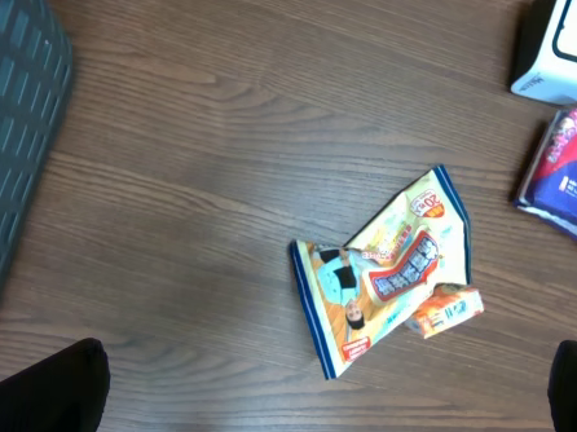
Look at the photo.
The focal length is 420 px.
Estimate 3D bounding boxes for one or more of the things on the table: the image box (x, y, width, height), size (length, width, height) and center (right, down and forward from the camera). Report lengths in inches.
1. crumpled snack wrapper: [290, 166, 181, 213]; [8.5, 4.7, 2.9]; [4.0, 1.9, 16.8] in

